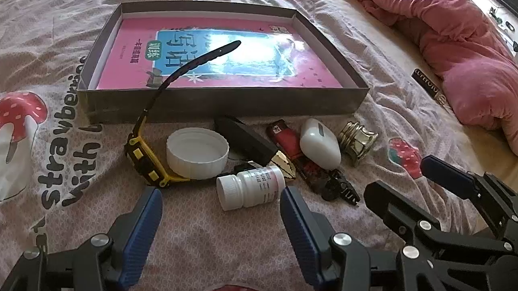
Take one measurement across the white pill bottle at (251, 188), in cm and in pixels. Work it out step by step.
Actual size ≈ 2.7 cm
Endpoints: (247, 170), (255, 206)
Apparent size = √((255 - 247)² + (206 - 170)²) = 37 px
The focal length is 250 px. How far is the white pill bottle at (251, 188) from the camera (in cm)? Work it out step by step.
Distance = focal length × actual size / apparent size = 250 × 2.7 / 37 = 18.2 cm
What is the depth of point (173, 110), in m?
0.217
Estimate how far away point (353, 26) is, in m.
0.504
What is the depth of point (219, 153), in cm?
19.8
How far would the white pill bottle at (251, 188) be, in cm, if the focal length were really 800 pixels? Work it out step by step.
Distance = focal length × actual size / apparent size = 800 × 2.7 / 37 = 58.4 cm
